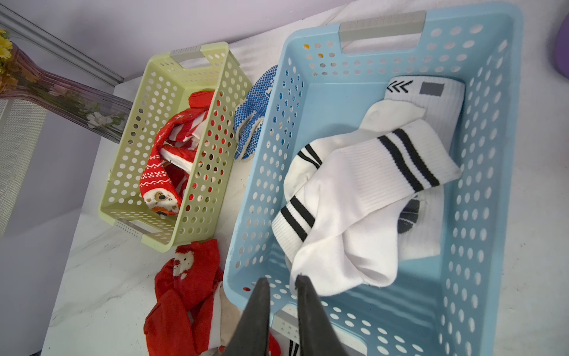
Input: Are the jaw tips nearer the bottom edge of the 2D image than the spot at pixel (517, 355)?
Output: No
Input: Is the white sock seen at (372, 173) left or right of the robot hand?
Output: right
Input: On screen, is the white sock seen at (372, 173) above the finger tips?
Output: Yes
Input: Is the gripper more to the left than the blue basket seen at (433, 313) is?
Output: Yes
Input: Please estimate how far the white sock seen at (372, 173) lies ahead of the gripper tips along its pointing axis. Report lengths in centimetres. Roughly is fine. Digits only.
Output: 12
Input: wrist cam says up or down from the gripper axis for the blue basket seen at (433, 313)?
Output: down
